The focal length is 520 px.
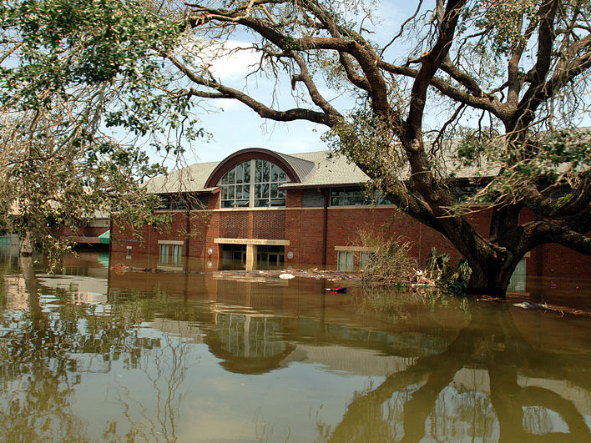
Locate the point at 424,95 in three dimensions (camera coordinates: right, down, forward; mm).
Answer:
(2880, -2814, 11645)

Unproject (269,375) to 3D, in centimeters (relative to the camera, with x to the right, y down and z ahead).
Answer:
(-30, 178, 604)

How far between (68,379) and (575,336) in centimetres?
772

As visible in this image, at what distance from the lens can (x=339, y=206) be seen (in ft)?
87.5

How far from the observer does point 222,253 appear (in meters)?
33.3

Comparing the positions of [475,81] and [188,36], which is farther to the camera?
[475,81]

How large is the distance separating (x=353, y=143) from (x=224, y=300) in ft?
15.9

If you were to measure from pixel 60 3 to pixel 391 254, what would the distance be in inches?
521

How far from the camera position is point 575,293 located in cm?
1541

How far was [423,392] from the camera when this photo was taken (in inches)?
219

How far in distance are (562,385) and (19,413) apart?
18.2ft

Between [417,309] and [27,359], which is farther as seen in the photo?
[417,309]

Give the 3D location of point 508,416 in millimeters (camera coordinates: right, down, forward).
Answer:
(2006, 1837, 4887)

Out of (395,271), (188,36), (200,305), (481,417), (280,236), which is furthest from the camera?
(280,236)

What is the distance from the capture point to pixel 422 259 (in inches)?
923

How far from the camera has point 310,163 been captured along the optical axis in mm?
30598

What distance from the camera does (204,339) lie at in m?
7.90

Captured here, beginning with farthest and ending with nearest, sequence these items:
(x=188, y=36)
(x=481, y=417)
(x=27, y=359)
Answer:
(x=188, y=36), (x=27, y=359), (x=481, y=417)

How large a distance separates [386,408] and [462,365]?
1.99 m

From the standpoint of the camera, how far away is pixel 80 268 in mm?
22633

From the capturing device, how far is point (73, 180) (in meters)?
7.89

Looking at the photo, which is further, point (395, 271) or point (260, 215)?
point (260, 215)

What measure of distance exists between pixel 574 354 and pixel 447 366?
219 centimetres
